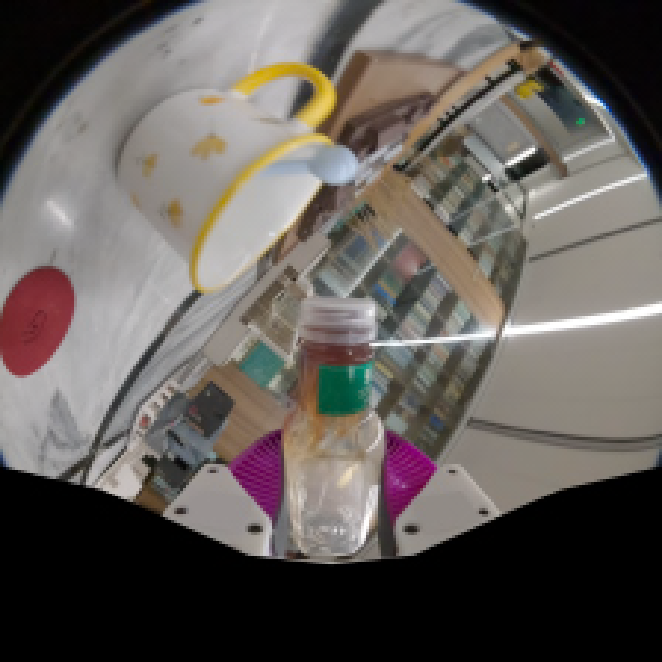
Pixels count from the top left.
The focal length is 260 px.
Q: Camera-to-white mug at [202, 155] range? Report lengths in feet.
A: 0.2 feet.
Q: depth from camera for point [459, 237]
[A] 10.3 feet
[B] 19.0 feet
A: [A] 10.3 feet
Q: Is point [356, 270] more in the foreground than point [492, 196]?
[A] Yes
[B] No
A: [A] Yes
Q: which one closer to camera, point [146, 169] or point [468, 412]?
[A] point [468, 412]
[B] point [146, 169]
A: [B] point [146, 169]
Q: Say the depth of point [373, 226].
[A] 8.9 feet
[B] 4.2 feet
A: [A] 8.9 feet
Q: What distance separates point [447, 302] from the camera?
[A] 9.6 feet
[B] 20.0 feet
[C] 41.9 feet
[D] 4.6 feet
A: [A] 9.6 feet
